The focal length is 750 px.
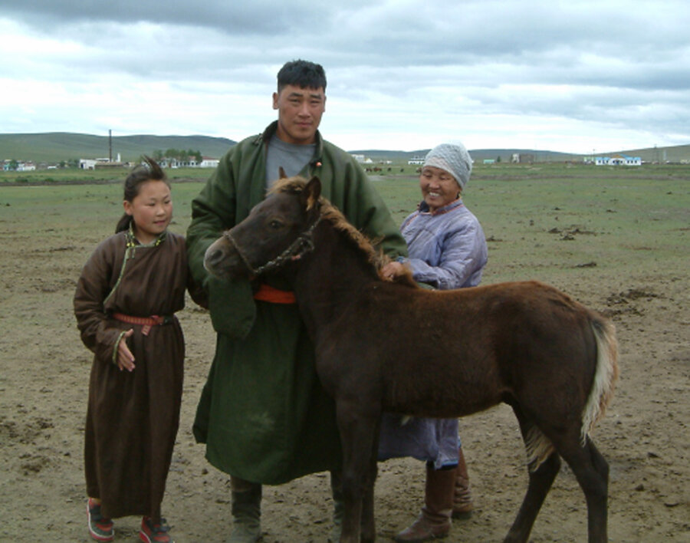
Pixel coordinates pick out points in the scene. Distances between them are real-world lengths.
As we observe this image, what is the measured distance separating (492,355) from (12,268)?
11131 mm

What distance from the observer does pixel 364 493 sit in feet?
13.5

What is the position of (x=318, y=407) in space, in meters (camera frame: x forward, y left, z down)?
(4.39, 0.15, 0.79)

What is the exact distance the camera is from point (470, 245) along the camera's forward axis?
14.2ft

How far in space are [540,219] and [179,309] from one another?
16.9 m

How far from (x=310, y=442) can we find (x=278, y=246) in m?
1.21

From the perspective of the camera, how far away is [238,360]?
432 centimetres

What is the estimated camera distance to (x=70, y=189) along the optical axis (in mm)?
36344

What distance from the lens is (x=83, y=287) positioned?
4.21m

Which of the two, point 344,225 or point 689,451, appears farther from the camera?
point 689,451

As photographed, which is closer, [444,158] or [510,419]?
[444,158]

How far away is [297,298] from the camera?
13.7ft

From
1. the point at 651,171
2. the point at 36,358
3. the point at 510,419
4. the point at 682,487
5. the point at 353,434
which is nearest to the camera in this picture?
the point at 353,434

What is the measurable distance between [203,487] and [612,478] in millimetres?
2856

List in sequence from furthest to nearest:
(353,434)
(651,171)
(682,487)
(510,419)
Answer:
(651,171), (510,419), (682,487), (353,434)

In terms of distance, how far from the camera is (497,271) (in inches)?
490

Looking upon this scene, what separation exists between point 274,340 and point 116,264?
3.26ft

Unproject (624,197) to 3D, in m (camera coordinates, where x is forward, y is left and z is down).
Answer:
(27.30, -10.13, -2.68)

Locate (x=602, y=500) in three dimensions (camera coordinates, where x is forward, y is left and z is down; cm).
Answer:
(386, -132, 117)

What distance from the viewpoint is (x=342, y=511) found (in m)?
4.51

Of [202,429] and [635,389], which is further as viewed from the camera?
[635,389]

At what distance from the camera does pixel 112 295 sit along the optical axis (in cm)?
422

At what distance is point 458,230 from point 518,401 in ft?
3.46
